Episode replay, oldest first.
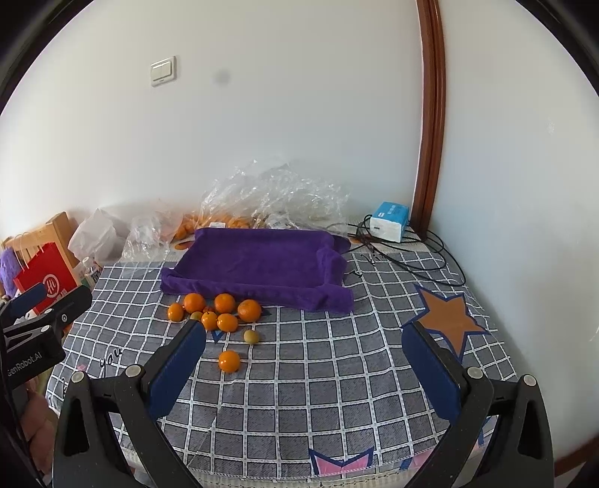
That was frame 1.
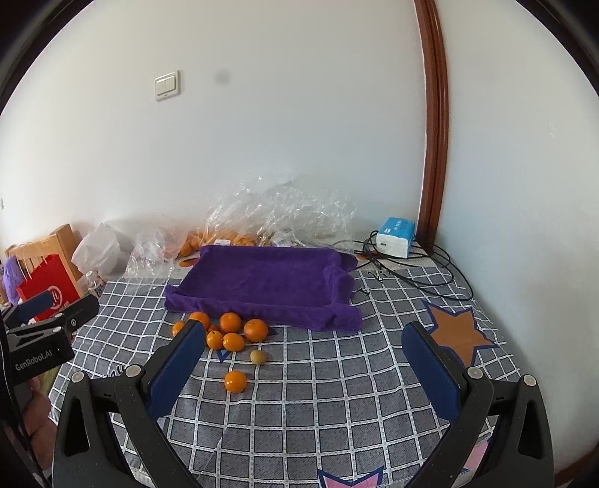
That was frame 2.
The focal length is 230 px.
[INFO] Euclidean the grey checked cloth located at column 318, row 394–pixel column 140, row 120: 85.5 cm
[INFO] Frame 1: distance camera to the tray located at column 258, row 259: 52.6 cm
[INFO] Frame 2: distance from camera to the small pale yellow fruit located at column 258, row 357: 32.7 cm
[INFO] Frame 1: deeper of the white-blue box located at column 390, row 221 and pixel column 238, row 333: the white-blue box located at column 390, row 221
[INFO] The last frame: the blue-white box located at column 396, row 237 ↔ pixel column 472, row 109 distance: 42.1 cm
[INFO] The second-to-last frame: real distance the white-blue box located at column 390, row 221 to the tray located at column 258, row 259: 34.3 cm
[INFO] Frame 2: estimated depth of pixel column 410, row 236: 57.8 cm
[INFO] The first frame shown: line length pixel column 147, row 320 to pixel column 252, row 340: 22.3 cm
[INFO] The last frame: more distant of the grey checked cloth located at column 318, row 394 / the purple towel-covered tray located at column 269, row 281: the purple towel-covered tray
